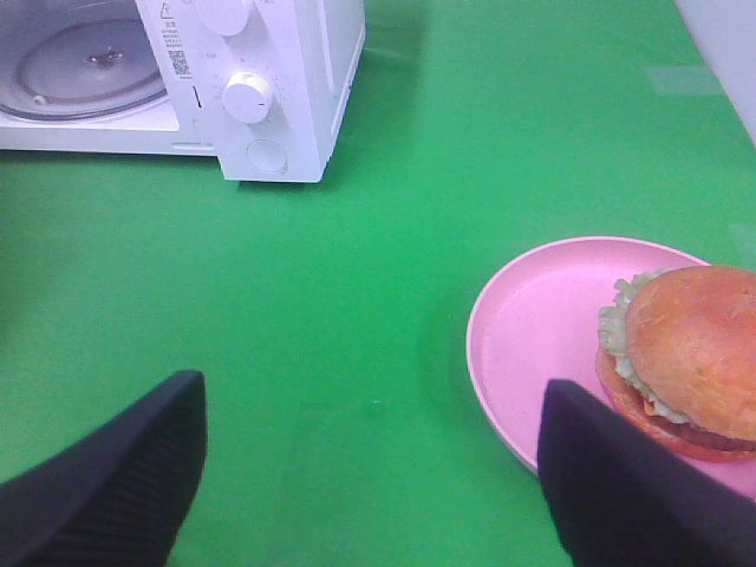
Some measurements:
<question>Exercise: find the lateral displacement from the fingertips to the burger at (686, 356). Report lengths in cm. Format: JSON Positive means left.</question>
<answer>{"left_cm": -16}</answer>
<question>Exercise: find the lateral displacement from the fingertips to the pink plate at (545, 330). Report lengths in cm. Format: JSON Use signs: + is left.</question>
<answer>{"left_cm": -12}</answer>
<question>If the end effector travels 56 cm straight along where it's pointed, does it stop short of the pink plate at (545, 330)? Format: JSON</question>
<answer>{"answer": false}</answer>
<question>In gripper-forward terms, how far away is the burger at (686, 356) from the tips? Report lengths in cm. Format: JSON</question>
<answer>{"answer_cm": 17}</answer>
